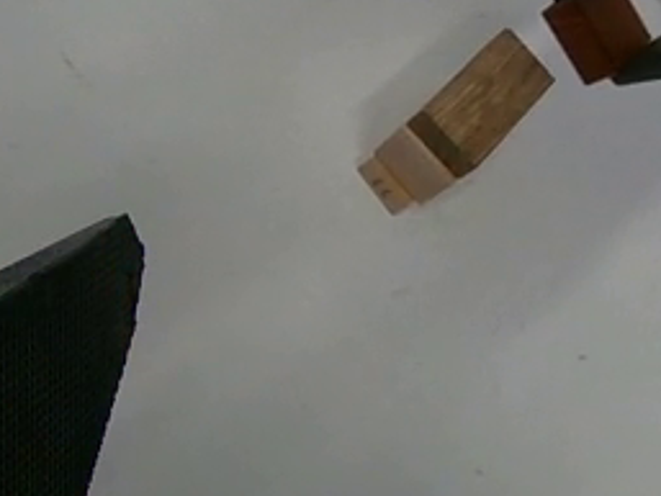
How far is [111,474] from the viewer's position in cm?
36.1

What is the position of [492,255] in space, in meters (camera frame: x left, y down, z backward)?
(-0.071, 0.003, -0.437)

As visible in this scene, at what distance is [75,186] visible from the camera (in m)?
0.378

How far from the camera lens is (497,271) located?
436mm

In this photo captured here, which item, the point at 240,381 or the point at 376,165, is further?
the point at 376,165

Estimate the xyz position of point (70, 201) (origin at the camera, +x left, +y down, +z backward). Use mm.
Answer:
(92, -18, -376)

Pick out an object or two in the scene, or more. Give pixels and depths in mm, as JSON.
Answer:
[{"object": "cube", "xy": [595, 29], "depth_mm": 314}, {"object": "tower", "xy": [456, 116], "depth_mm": 376}]

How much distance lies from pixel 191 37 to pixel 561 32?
0.159 metres

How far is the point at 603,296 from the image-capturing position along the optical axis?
1.487ft

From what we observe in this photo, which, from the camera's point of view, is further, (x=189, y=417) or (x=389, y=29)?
(x=389, y=29)

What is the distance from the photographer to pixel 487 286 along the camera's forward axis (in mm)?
432

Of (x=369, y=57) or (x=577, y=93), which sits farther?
(x=577, y=93)

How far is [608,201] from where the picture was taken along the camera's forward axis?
0.468 m

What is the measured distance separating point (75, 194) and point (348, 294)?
4.33 inches

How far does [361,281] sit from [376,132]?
0.215 feet

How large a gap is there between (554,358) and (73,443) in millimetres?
327

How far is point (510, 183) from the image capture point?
449 mm

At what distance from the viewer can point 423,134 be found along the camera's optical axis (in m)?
0.381
